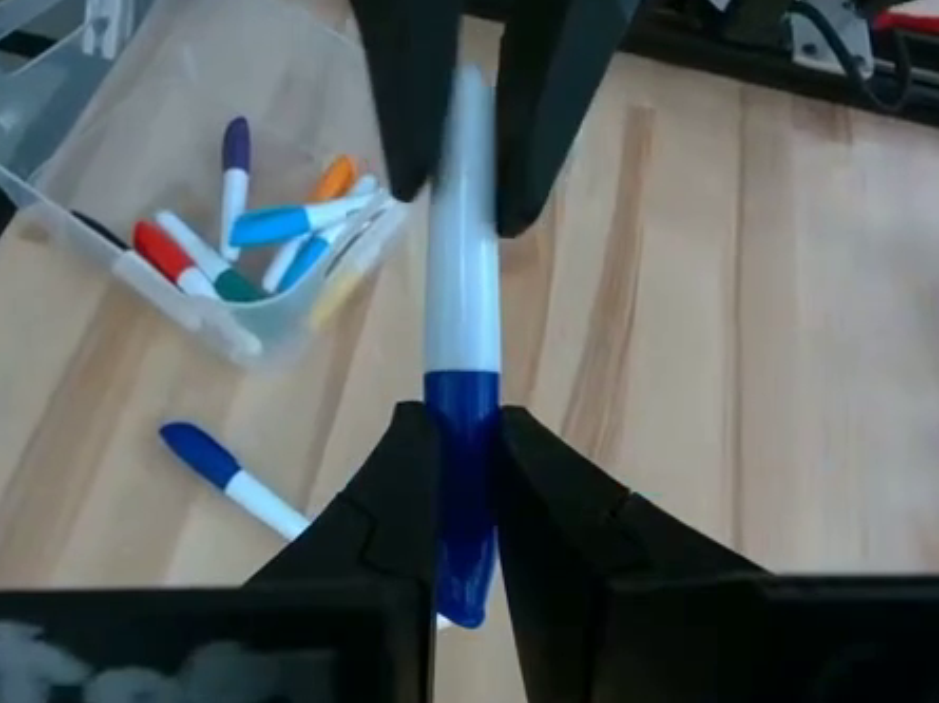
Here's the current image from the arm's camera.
Which direction, right or left, would a robot push the blue cap at pixel (199, 450) to get it to the blue-capped marker at pixel (463, 334)? right
The blue cap at pixel (199, 450) is staying where it is; to get the blue-capped marker at pixel (463, 334) there, must it go farther from the camera or closer to it? farther
To end up at the blue-capped marker at pixel (463, 334), should the purple cap at pixel (237, 129) be nudged left or right? right
Which direction in the image, down or up, should the blue-capped marker at pixel (463, 334) be moved toward the purple cap at pixel (237, 129)? up
Look at the blue-capped marker at pixel (463, 334). Is the purple cap at pixel (237, 129) closer to the camera than that, or farther? farther
Is the blue-capped marker at pixel (463, 334) too wide for a 0.025 m grip? Reply YES or NO. NO
Toward the blue cap at pixel (199, 450), does the purple cap at pixel (237, 129) need to move up or down in the image? down
